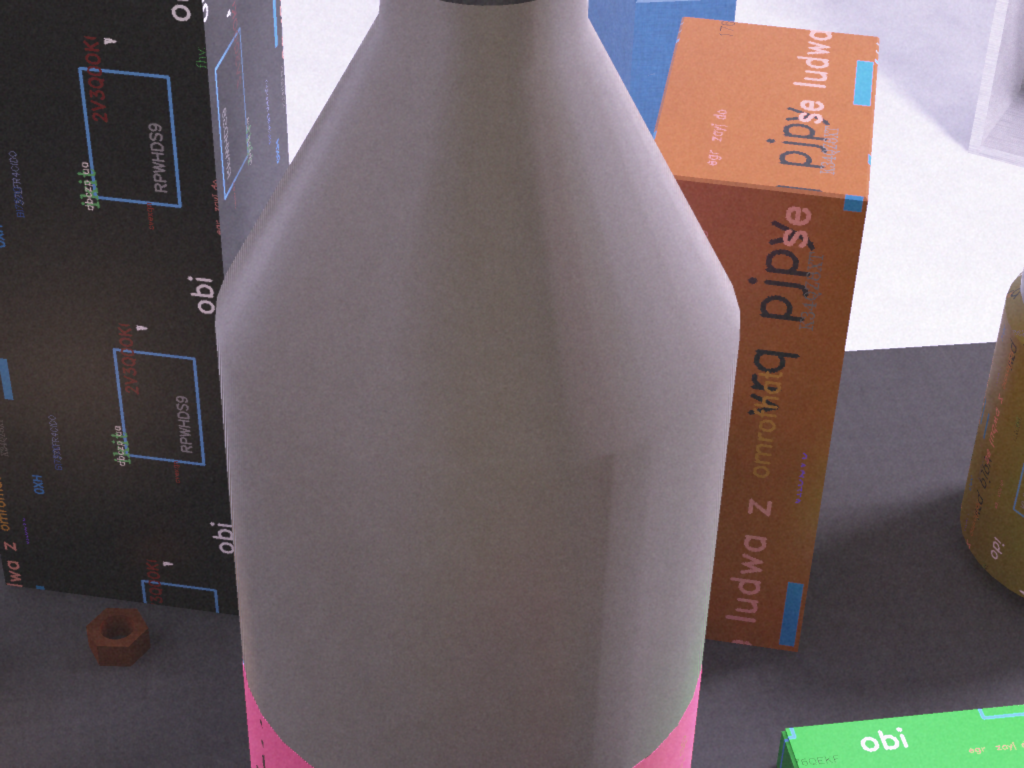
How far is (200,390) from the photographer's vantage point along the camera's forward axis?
550 millimetres

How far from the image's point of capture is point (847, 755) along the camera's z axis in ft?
1.783

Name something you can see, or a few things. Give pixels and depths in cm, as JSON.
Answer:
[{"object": "nut", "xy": [114, 627], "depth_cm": 59.2}]

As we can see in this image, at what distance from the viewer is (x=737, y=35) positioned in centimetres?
56.6

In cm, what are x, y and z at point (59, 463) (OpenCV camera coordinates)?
(-13.2, 2.3, 57.5)

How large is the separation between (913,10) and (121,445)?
2.355m

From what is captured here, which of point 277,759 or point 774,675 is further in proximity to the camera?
point 774,675

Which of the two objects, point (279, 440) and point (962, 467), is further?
point (962, 467)

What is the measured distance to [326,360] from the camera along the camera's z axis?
301 millimetres

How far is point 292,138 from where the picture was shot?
243.9 centimetres

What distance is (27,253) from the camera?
1.741ft

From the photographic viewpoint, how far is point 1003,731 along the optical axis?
1.811ft

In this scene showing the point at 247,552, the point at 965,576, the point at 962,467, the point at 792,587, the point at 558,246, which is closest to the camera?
the point at 558,246

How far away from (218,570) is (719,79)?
0.207 meters

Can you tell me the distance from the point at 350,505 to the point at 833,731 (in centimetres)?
28.0

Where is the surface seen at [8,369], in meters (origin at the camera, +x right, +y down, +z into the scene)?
(-0.142, -0.004, 0.556)

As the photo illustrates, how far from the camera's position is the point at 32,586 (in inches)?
23.93

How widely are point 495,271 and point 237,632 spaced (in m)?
0.328
